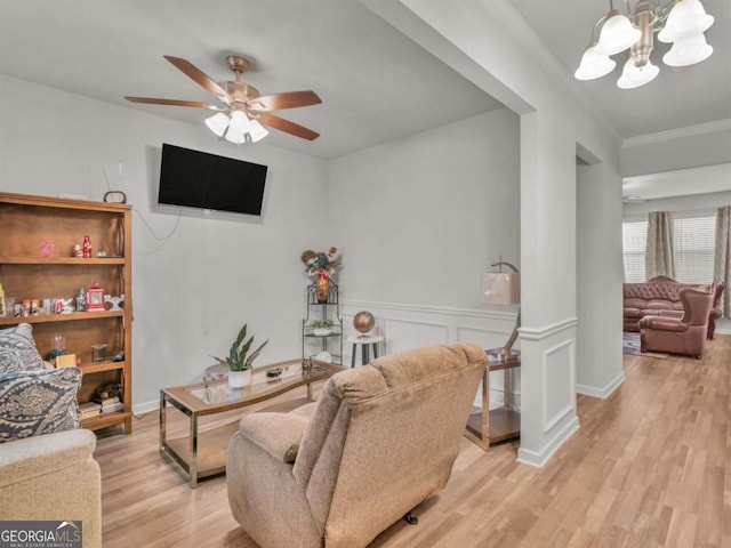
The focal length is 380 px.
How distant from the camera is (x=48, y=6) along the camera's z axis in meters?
2.04

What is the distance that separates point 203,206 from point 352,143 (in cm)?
173

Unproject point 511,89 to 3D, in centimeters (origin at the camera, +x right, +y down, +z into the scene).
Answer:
(84, -107, 220)

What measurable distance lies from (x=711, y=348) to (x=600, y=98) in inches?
203

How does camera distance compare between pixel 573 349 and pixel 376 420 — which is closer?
pixel 376 420

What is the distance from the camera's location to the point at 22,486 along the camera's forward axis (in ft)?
3.76

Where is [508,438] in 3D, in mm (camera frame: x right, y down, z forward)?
(1056, 1216, 2807)

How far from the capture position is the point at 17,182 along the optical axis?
111 inches

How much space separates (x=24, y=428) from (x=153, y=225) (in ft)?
8.52

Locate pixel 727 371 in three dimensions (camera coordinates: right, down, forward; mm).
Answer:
(4360, 1178, 4594)

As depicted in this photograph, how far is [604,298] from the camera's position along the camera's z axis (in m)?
3.80

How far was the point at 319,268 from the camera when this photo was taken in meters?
4.60

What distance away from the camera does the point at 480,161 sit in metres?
3.49

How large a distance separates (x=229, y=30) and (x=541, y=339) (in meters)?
2.73

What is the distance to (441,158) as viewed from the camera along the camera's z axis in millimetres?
3775

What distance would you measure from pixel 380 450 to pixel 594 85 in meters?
3.07

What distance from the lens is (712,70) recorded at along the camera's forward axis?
2648mm

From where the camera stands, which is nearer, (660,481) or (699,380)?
(660,481)

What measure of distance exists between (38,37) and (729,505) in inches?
188

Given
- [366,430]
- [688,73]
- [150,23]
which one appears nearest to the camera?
[366,430]

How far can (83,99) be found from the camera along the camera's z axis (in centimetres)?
309

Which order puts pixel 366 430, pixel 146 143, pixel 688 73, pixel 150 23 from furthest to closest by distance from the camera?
pixel 146 143
pixel 688 73
pixel 150 23
pixel 366 430

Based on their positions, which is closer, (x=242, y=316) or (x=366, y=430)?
(x=366, y=430)
